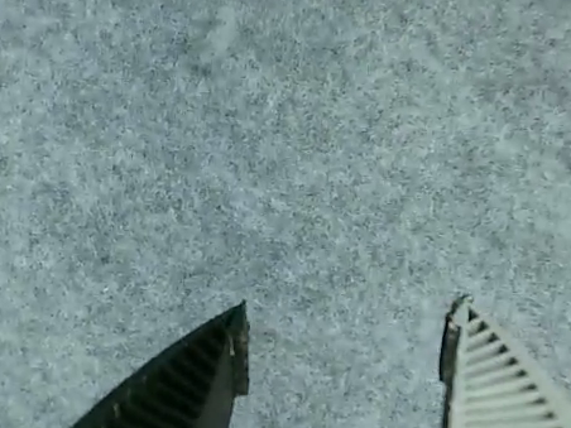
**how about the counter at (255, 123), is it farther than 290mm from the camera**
no

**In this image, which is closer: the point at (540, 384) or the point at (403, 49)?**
the point at (540, 384)

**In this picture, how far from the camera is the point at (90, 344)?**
approx. 202mm

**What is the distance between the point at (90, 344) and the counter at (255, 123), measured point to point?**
approx. 98mm

